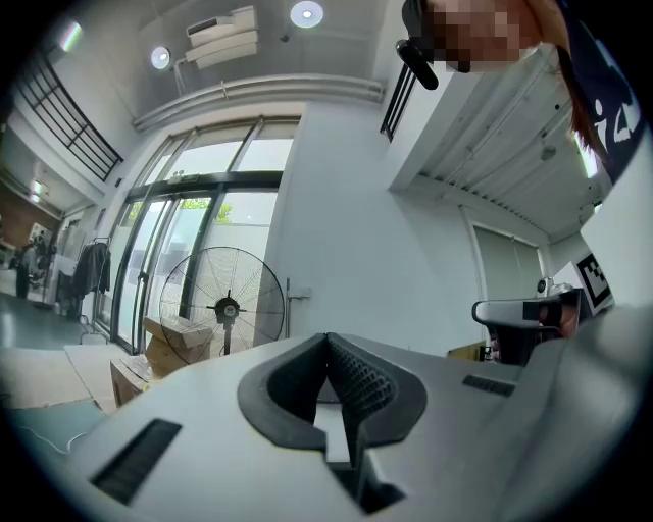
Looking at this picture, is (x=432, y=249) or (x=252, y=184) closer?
(x=432, y=249)

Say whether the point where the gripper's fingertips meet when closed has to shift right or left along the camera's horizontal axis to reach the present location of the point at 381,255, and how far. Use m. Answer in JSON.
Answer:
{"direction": "right", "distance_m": 0.514}

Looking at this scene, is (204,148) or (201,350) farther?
(204,148)

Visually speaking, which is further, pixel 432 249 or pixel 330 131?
pixel 330 131

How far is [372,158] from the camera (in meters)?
1.823

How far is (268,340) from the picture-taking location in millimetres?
1087

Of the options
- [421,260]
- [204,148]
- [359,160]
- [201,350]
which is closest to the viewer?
[201,350]

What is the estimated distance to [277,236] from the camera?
53.13 inches

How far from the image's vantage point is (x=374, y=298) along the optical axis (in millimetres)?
1282

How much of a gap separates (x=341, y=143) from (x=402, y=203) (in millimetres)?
1217

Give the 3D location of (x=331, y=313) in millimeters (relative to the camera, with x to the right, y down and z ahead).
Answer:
(43, 442, 1207)

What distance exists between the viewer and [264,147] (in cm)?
219.7

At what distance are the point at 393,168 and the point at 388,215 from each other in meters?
0.598

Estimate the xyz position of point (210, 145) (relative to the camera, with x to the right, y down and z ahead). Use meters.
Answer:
(-2.274, -2.258, 2.213)

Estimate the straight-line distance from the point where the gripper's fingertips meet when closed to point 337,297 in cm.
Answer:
117.5

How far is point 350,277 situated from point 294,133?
9.342ft

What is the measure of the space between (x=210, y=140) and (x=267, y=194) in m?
2.306

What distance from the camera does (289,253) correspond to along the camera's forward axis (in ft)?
4.327

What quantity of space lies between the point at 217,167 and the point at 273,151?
3.172 ft

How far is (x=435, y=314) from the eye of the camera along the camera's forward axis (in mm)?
1290

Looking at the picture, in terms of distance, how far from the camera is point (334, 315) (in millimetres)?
1204

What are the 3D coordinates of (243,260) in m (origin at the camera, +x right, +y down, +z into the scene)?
(-0.707, 0.012, 1.236)

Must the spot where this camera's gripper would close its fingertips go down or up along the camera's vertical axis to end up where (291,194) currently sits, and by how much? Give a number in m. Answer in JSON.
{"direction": "up", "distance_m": 0.729}

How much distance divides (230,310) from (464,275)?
91.00 inches

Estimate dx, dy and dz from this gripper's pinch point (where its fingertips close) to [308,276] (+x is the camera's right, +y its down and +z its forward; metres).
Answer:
(-0.151, 0.095, 1.166)

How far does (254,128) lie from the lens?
2300 mm

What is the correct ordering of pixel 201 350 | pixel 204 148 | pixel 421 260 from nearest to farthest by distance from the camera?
pixel 201 350 → pixel 421 260 → pixel 204 148
